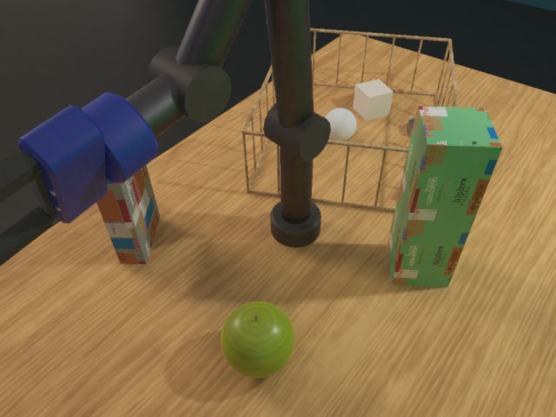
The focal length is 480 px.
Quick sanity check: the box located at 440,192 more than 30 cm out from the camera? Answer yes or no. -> yes
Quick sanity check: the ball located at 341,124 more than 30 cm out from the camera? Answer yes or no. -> yes
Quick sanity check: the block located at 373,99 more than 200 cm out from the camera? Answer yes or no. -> no
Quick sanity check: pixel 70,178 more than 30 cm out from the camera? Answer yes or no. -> yes
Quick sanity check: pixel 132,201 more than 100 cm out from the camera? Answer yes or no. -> no
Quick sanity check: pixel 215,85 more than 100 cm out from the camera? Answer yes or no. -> no
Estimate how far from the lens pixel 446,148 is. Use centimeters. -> 46.2
